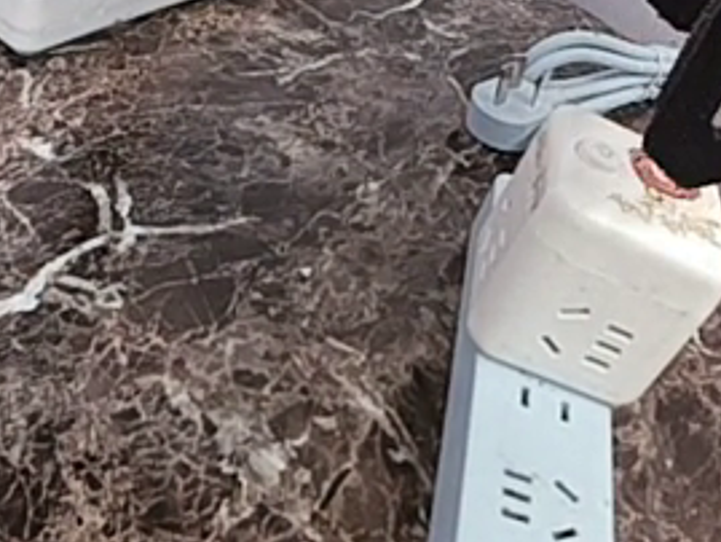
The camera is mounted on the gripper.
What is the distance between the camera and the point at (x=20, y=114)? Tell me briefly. The point at (x=20, y=114) appears at a camera distance of 306 mm.
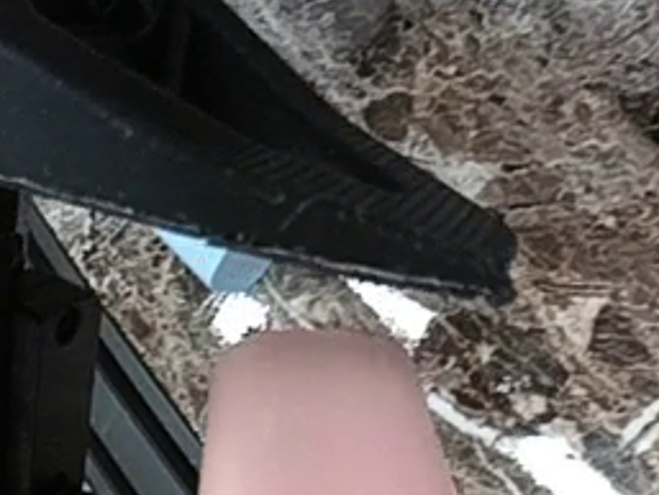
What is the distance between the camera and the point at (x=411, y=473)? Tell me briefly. The point at (x=411, y=473) appears at a camera distance of 84 mm.
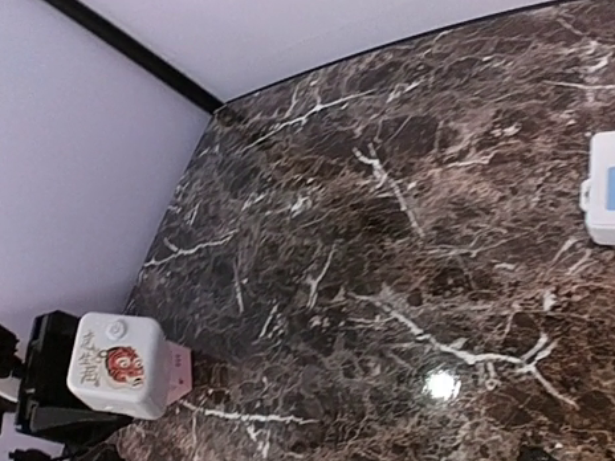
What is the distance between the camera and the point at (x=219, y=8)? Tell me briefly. The point at (x=219, y=8) appears at a camera distance of 656 mm.
